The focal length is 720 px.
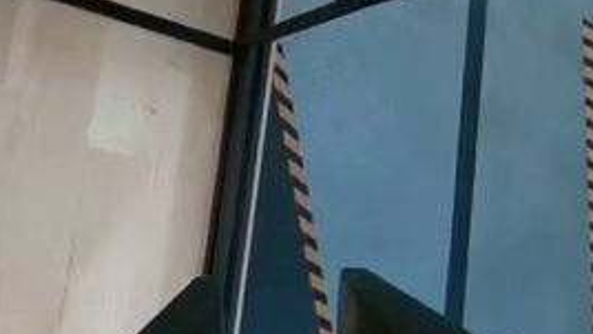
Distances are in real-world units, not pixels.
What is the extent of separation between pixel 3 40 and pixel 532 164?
1926mm

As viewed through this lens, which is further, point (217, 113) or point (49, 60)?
point (217, 113)

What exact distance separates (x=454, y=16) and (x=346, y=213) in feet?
2.141

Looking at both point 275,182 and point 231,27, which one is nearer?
point 231,27

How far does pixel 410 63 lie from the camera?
1879 millimetres

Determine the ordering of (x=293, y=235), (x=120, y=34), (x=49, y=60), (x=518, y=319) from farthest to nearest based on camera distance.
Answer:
(x=518, y=319)
(x=293, y=235)
(x=120, y=34)
(x=49, y=60)

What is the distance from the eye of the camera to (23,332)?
1.398ft

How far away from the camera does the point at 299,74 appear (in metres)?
1.658

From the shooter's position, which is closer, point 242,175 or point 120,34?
point 120,34

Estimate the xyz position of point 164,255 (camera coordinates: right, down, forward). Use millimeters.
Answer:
(-92, 61, 489)

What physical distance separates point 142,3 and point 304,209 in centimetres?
117.0

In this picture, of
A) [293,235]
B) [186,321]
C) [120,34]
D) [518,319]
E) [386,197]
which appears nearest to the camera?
[186,321]

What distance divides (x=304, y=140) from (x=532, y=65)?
877 millimetres

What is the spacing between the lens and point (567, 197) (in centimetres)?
225.1

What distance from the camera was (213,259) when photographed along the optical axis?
506 millimetres

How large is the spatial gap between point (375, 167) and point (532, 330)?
0.742m

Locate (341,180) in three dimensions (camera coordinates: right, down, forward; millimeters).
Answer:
(100, 32, 1715)

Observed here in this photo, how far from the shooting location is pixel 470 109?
201.1 cm

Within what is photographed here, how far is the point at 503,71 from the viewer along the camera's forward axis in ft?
6.907

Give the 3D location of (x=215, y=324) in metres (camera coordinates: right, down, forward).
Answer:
(-0.010, 0.019, 0.087)

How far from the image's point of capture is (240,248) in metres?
0.509

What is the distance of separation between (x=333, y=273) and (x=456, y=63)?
689 millimetres

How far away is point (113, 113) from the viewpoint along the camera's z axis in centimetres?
47.2
